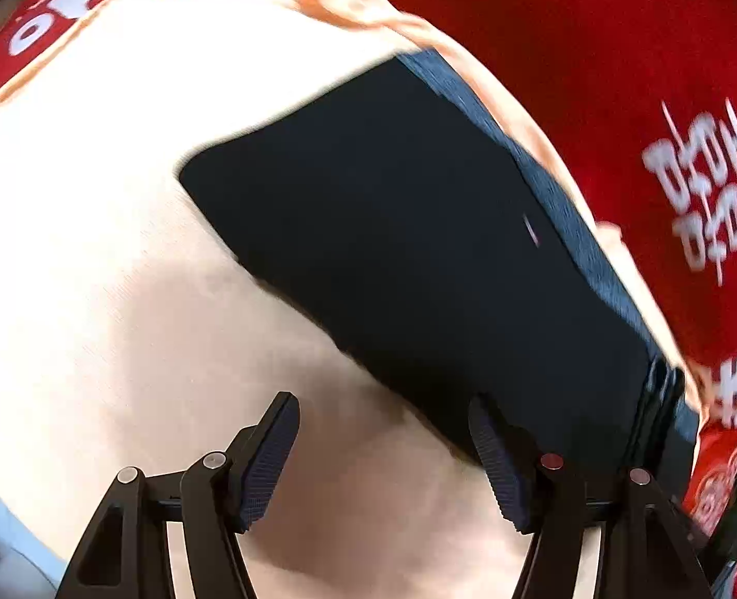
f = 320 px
Q1. How much farther off is the point at x=597, y=154 than the point at x=214, y=95?
A1. Something like 0.069m.

Q2. What distance is the point at x=615, y=183 from the camera at?
A2. 0.212m.

Q3. So how far away from us is the point at x=463, y=98 in this picture?
A3. Its depth is about 0.185m.

Q4. How far does the camera sit from the point at x=510, y=327?
A4. Somewhere near 0.167m.

Q5. Give me the depth of the point at x=389, y=69.
A5. I'd estimate 0.169m.

Q6. is the point at x=493, y=316 further away than 0.26m from cam
Answer yes or no.
A6. no

